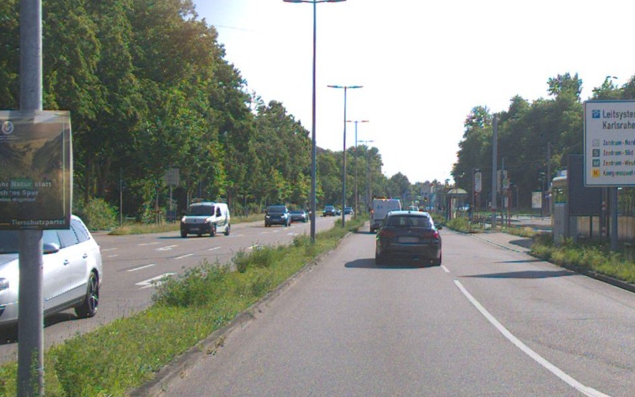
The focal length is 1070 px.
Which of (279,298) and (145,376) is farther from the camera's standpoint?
(279,298)

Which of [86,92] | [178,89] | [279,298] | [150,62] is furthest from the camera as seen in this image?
[178,89]

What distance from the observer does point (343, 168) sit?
67.5 metres

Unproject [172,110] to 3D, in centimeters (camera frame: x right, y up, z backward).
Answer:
(-1014, 586, -7584)

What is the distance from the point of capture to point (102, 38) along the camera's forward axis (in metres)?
61.4

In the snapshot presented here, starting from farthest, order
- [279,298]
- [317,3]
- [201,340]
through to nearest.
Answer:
[317,3]
[279,298]
[201,340]

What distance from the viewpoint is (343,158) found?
6748cm

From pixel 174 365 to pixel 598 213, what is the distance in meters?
28.5

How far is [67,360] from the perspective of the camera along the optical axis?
954 centimetres

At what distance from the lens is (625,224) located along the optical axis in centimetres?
3794

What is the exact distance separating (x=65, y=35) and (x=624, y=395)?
148ft

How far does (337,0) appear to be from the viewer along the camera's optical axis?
1541 inches

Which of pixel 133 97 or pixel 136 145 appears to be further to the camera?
pixel 136 145

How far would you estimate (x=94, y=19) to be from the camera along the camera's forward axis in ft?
202

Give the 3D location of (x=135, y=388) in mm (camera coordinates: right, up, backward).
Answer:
(-1434, -1438, -8582)

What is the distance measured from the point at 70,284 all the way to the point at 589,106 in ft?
65.7

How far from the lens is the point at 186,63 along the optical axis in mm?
71250

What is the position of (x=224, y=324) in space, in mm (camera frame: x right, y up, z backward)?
(-1138, -1467, -13179)

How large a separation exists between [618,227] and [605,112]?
9250 millimetres

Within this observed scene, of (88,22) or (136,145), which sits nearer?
(88,22)

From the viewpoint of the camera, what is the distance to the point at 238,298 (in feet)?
53.8

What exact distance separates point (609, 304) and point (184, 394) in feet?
36.5

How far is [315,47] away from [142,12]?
34.6 meters
